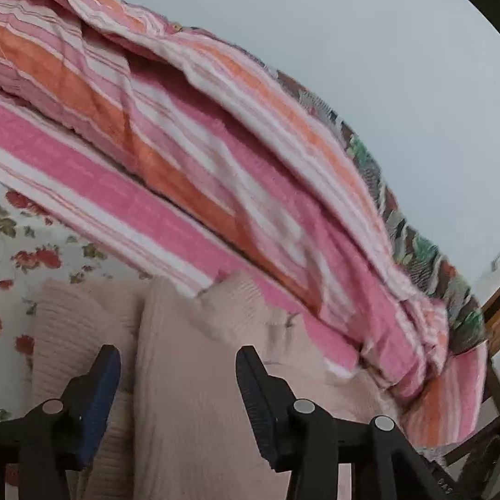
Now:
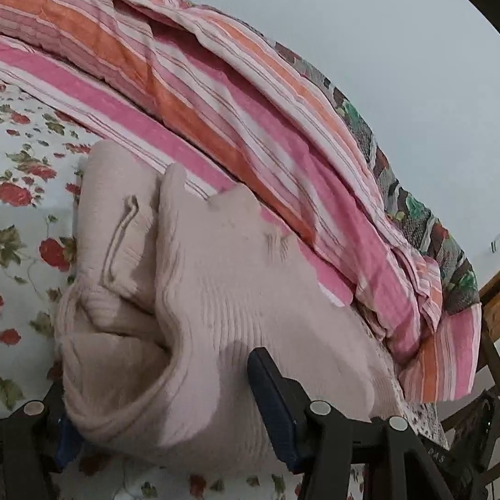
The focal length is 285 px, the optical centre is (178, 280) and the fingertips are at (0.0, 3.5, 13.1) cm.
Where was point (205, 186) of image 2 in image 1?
[198, 276]
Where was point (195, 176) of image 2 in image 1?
[185, 263]
